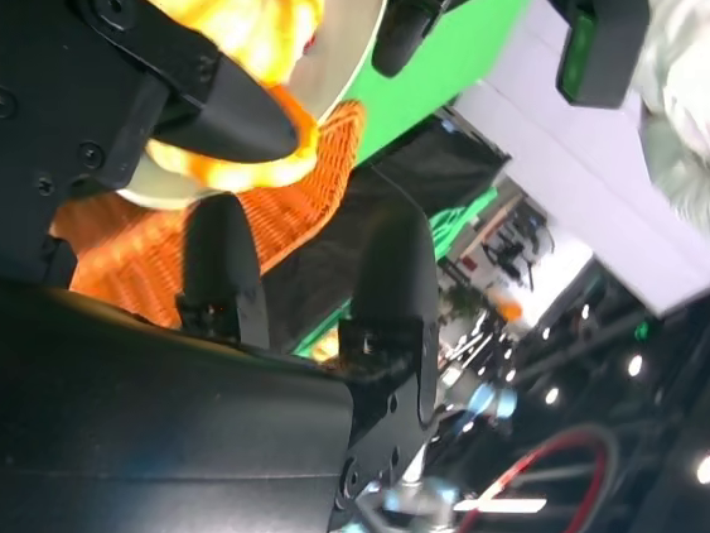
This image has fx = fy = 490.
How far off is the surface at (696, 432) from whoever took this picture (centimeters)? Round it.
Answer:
349
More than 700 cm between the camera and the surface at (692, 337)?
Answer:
nope
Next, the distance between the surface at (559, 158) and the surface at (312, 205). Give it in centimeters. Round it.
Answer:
213
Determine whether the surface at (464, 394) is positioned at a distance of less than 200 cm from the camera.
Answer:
yep
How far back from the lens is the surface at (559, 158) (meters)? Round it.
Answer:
2.34
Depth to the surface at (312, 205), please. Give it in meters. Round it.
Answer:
0.54
